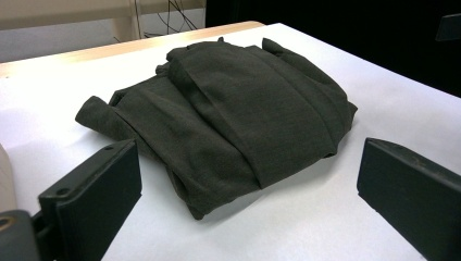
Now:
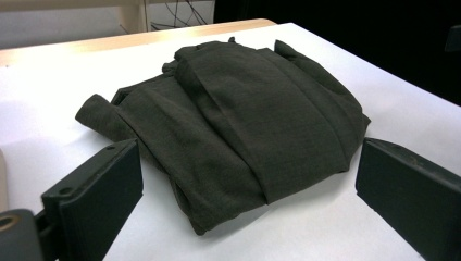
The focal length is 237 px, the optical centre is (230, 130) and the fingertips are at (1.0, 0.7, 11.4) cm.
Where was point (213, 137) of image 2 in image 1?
[206, 129]
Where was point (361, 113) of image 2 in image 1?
[346, 100]
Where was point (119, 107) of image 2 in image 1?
[116, 107]
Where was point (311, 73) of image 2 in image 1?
[298, 66]
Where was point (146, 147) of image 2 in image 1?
[143, 140]
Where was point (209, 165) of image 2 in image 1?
[203, 154]
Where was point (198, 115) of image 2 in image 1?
[191, 110]
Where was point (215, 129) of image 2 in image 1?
[208, 122]
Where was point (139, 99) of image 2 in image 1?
[135, 99]
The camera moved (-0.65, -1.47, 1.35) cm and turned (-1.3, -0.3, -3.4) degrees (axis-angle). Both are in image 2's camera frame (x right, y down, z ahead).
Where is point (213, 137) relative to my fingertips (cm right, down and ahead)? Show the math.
Match in image 1: (206, 129)
Lens distortion: small
Corrected for the turn = (206, 129) rotated by (1.3, 0.3, 3.4) degrees = (208, 122)
Disparity in y = 122 - 137 = -15 px
Pixels from centre = 122 - 130 = -8 px
Depth = (focal length × move down - pixels from centre × move ahead) / disparity = (237 × (-1.47) - (-8) × 1.35) / (-15) = (-348.39 - (-10.8)) / (-15) = -337.59 / (-15) = 22.5 cm
Right of the camera = (x - centre x) × depth / focal length = (213 - 230) × 22.5 / 237 = -1.6 cm
Down from the camera = (y - centre y) × depth / focal length = (137 - 130) × 22.5 / 237 = 0.7 cm
From the fingertips = (right, down, depth) - fingertips = (-1.6, 0.7, 22.5) - (1.0, 0.7, 11.4) = (-2.6, 0.0, 11.1) cm
Between the fingers? no
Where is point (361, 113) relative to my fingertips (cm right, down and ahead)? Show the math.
Match in image 1: (346, 100)
Lens distortion: small
Corrected for the turn = (346, 100) rotated by (1.3, 0.3, 3.4) degrees = (350, 101)
Disparity in y = 101 - 113 = -12 px
Pixels from centre = 101 - 130 = -29 px
Depth = (focal length × move down - pixels from centre × move ahead) / disparity = (237 × (-1.47) - (-29) × 1.35) / (-12) = (-348.39 - (-39.15)) / (-12) = -309.24 / (-12) = 25.8 cm
Right of the camera = (x - centre x) × depth / focal length = (361 - 230) × 25.8 / 237 = 14.3 cm
Down from the camera = (y - centre y) × depth / focal length = (113 - 130) × 25.8 / 237 = -1.9 cm
From the fingertips = (right, down, depth) - fingertips = (14.3, -1.9, 25.8) - (1.0, 0.7, 11.4) = (13.3, -2.6, 14.4) cm
Between the fingers? no
